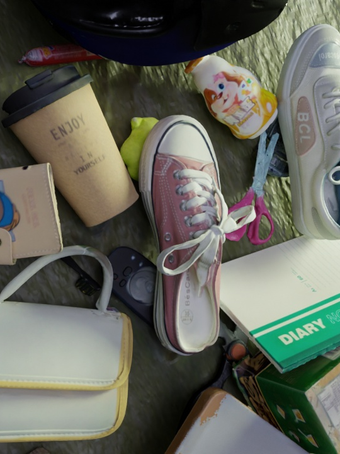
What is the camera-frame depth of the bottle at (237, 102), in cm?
63.8
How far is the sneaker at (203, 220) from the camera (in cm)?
56.1
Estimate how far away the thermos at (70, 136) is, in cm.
54.8
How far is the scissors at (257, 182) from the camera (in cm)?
66.2
